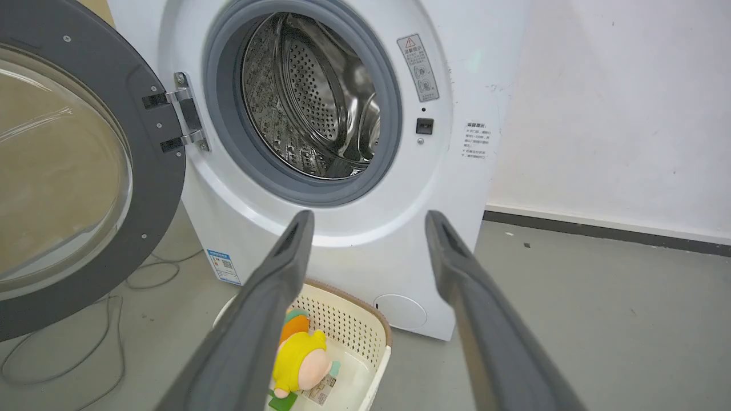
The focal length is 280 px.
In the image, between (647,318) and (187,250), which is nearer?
(647,318)

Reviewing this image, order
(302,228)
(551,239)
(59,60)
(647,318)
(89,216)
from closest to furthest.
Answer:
(302,228), (59,60), (89,216), (647,318), (551,239)

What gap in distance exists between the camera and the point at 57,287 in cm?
38.2

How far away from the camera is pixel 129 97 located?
40.3 cm

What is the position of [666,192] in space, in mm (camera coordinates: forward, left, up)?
(757, -866, 32)

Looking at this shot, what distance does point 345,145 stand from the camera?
867 millimetres

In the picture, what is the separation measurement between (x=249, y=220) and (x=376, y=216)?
0.899 ft

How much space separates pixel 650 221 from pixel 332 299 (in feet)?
3.19

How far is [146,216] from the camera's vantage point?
46.2cm

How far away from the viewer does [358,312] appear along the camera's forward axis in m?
0.55

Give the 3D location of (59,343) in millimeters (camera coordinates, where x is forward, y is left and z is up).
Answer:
(636, 743, -341)

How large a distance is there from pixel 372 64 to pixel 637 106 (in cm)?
75.7

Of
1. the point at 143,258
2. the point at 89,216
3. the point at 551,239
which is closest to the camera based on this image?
the point at 89,216

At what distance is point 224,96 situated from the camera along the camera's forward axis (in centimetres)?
48.1

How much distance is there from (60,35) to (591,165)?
44.53 inches

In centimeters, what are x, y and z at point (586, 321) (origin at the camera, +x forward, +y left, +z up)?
(65.1, -53.5, -28.2)

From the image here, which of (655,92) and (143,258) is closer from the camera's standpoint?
(143,258)

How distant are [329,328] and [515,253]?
604 millimetres

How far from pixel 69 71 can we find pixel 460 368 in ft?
2.61

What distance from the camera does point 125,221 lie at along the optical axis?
437mm

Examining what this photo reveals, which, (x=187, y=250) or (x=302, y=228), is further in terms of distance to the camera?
(x=187, y=250)

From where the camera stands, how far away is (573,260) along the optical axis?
81.5 centimetres

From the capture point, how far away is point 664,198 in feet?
2.51
